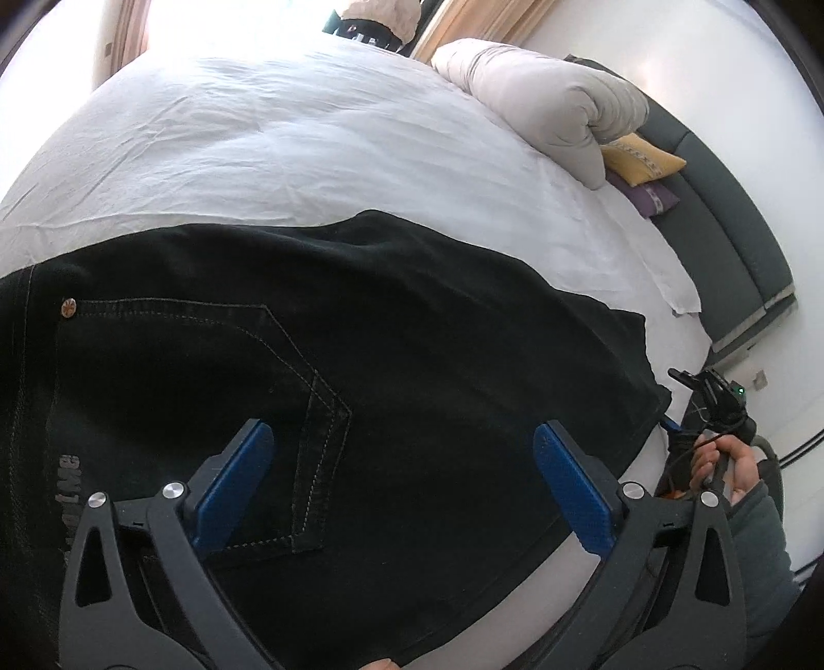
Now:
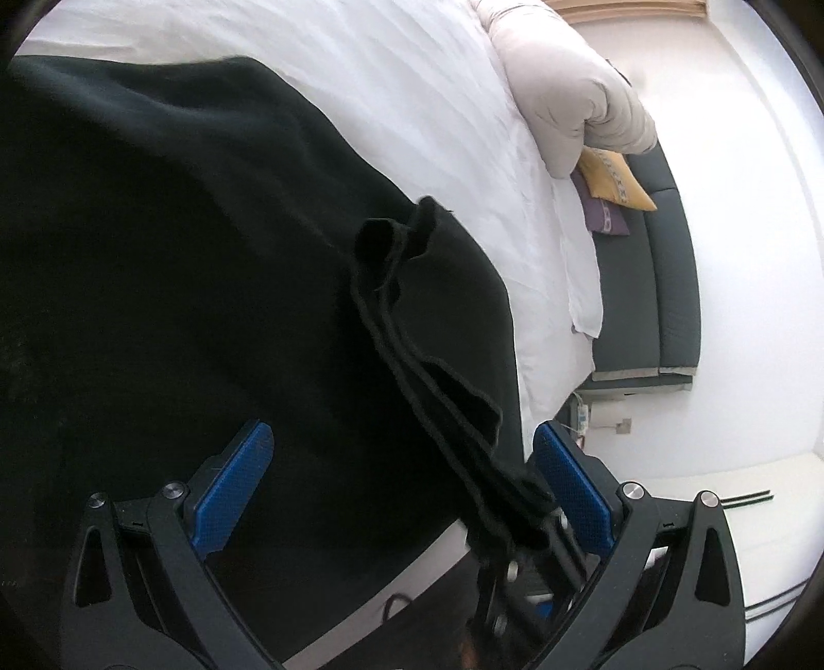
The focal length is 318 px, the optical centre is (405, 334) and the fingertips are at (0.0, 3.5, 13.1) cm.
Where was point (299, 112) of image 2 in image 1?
[416, 231]
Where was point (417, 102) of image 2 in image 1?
[463, 189]
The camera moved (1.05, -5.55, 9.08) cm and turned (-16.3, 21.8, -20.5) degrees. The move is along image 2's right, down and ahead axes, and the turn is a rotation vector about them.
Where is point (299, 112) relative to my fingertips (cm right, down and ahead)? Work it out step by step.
Match in image 1: (416, 231)
Lens distortion: too large to triangulate
Depth: about 12.0 cm
Right of the camera: about -5.1 cm
Down from the camera: about -10.8 cm
Offset = (right, down, depth) - fingertips = (-5.1, -10.8, 12.0) - (0.0, 3.5, 13.1) = (-5.1, -14.3, -1.1) cm
Is that point where the fingertips would close? no
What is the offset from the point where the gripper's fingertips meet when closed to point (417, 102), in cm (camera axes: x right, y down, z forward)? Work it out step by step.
Match in image 1: (463, 189)
Lens distortion: too large to triangulate
Depth: about 23.2 cm
Right of the camera: about 1.1 cm
Down from the camera: about -21.0 cm
Offset = (right, down, depth) - fingertips = (1.1, -21.0, 23.2) - (0.0, 3.5, 13.1) = (1.1, -24.5, 10.1) cm
Is that point where the fingertips would close? no
